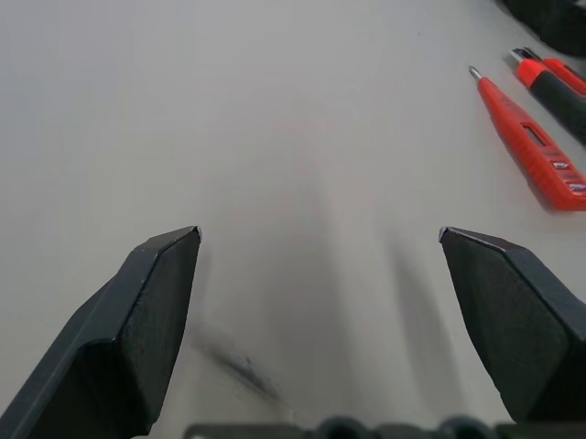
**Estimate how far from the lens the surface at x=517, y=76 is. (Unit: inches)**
~8 inches

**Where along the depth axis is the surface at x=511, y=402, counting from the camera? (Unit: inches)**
~3 inches

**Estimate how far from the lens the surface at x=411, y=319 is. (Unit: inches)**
~5 inches

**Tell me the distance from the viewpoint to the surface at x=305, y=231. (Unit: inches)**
~5 inches

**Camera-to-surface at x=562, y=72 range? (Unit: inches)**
~8 inches

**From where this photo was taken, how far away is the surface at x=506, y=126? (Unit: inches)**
~7 inches

